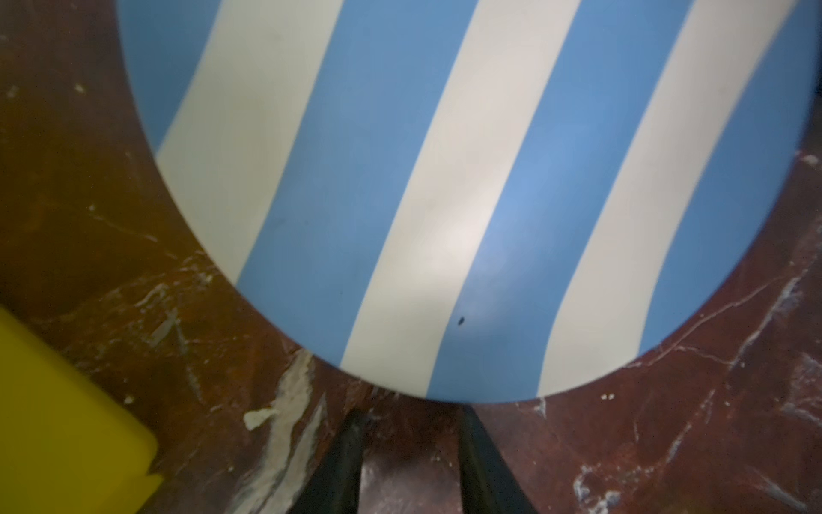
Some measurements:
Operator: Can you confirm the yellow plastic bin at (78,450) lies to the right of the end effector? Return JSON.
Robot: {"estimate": false}
